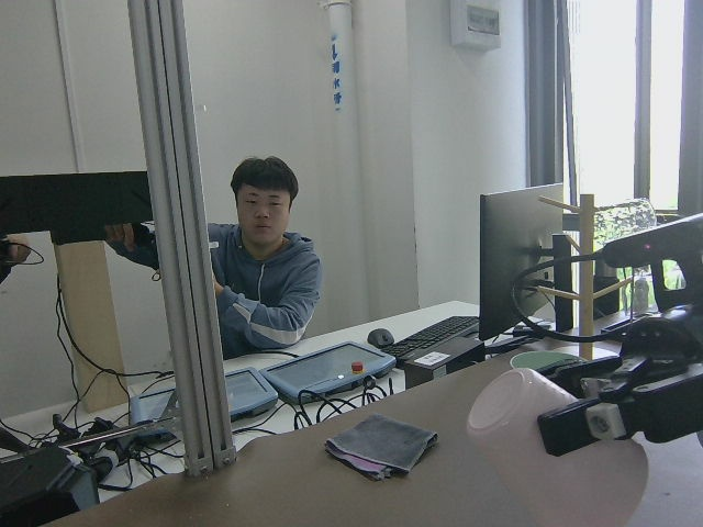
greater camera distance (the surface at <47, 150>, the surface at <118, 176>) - the surface at <47, 150>
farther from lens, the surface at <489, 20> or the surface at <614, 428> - the surface at <489, 20>
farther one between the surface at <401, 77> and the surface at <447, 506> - the surface at <401, 77>
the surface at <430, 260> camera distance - 2.57 metres
